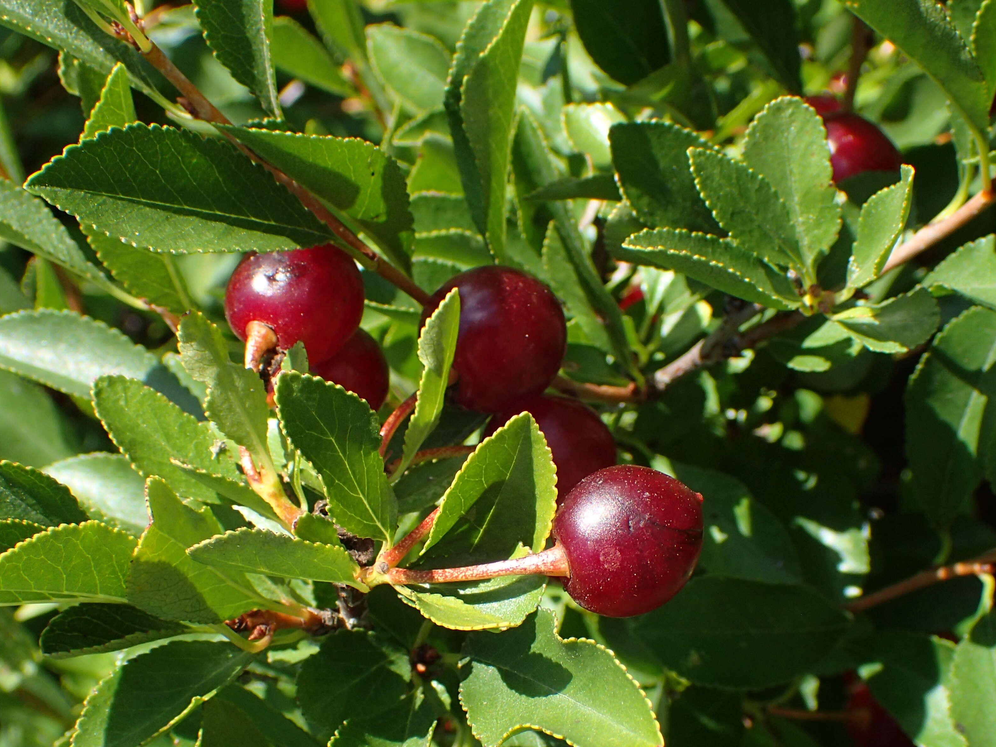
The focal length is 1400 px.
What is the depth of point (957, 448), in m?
0.162
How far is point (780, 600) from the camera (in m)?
0.156
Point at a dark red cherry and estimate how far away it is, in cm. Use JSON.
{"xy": [629, 539], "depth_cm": 11.4}
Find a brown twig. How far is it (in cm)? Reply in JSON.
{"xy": [291, 184], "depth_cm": 12.9}
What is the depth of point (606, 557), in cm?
11.4
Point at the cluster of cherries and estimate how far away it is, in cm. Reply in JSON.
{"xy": [504, 385], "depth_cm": 13.2}
